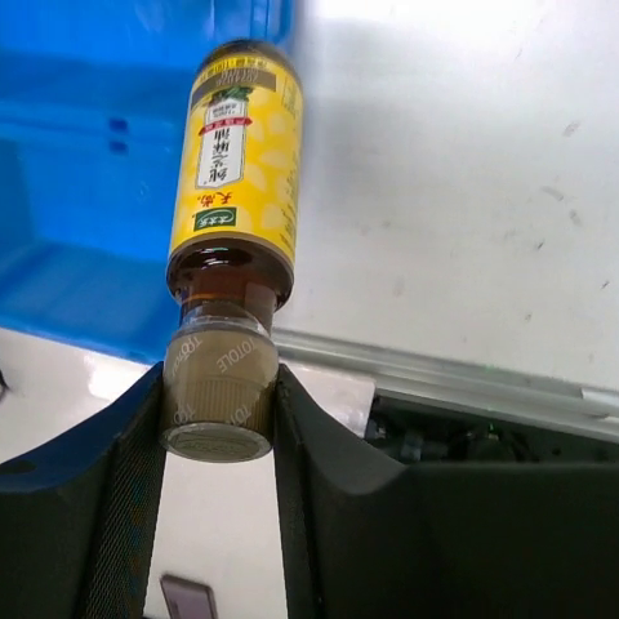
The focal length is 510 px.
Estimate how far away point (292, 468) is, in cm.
9.5
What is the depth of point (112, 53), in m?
0.345
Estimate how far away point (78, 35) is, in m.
0.346
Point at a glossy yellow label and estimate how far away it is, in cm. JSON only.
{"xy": [241, 142], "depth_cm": 15.9}
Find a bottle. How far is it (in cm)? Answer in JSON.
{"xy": [236, 209], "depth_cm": 14.7}
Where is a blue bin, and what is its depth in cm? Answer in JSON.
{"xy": [25, 119], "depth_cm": 27.0}
